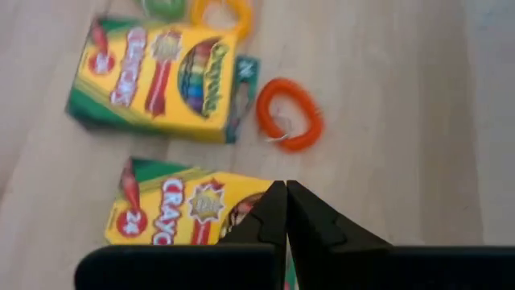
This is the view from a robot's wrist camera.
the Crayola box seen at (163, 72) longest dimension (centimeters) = 12.1
